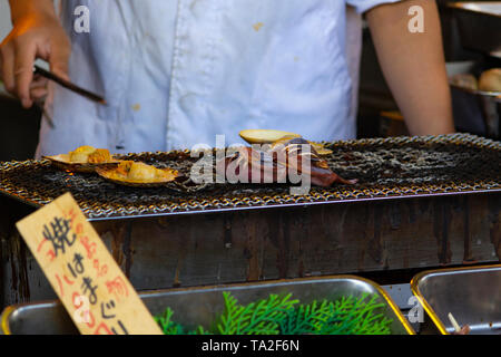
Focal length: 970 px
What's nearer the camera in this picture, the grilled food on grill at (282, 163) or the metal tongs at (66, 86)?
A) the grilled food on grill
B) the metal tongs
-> A
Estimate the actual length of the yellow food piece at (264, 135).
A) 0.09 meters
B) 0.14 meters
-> A
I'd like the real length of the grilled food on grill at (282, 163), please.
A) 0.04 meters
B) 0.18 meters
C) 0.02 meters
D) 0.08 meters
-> B
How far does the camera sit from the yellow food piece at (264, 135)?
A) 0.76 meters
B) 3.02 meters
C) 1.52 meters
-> C
